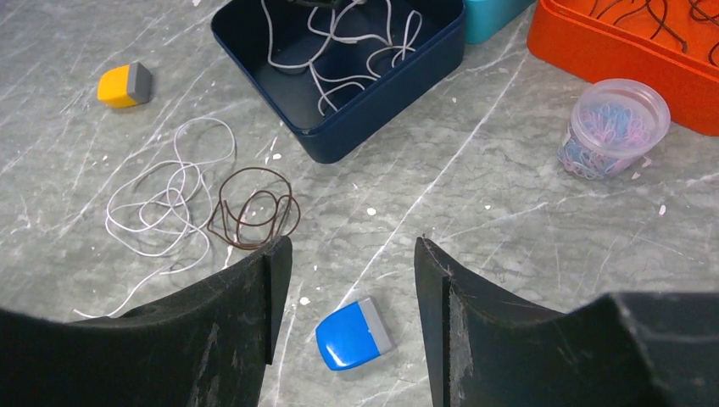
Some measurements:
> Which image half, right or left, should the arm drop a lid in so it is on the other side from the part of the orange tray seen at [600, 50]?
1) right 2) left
2)
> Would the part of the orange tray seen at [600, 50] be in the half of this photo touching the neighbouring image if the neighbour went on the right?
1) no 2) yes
2)
